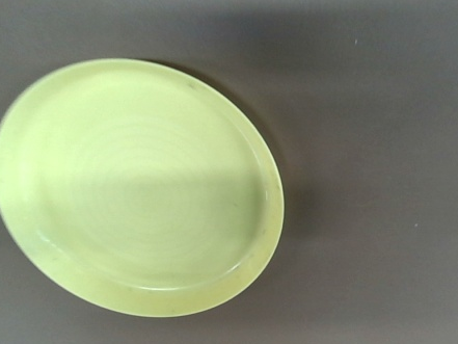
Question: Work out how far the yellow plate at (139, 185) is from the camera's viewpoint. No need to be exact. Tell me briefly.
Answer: The yellow plate at (139, 185) lies at roughly 27 centimeters from the camera.

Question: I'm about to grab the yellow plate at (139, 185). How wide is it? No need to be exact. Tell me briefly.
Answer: The yellow plate at (139, 185) has a width of 19 centimeters.

